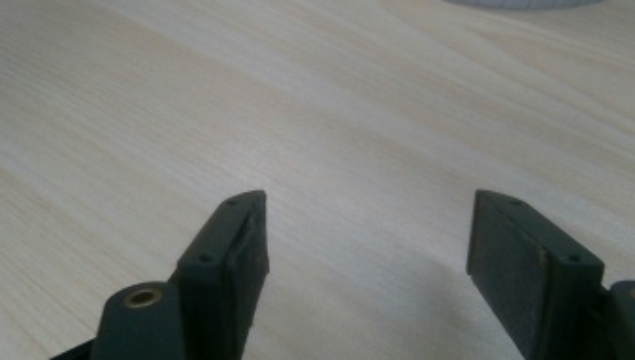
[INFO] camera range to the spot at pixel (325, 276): 130 mm.
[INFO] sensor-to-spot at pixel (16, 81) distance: 181 mm.
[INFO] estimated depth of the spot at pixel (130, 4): 193 mm.
